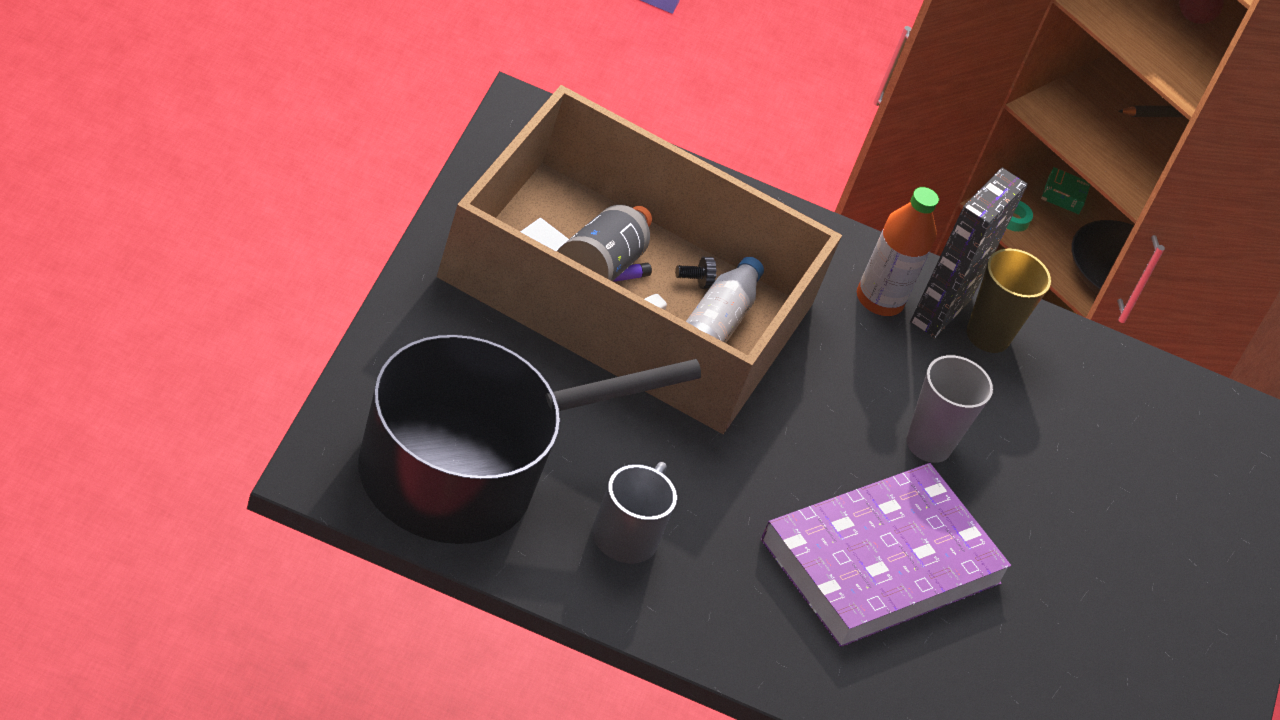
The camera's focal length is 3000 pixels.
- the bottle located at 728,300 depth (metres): 3.48
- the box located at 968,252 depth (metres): 3.50
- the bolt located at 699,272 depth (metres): 3.54
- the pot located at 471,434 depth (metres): 3.31
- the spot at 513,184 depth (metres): 3.55
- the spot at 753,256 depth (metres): 3.57
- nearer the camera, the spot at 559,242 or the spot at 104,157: spot at 559,242
